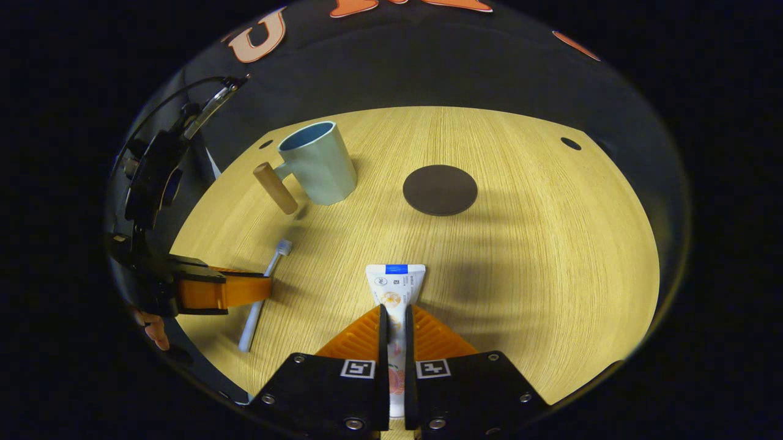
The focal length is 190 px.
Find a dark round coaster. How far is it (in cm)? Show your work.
Position in the image: (440, 189)
Edges: (402, 190), (478, 190)
Span in pixels = 478 - 402 = 76 px
Physical span ≈ 11.1 cm
Distance from the camera = focal length × physical span / span in pixels = 190 × 11.1 / 76 = 27.8 cm
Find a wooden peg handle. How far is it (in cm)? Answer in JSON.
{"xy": [275, 187], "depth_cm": 21.3}
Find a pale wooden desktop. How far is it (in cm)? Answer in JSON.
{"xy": [520, 244], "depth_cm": 20.5}
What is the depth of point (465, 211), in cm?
24.5
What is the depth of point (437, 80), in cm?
37.7
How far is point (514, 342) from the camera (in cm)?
13.9
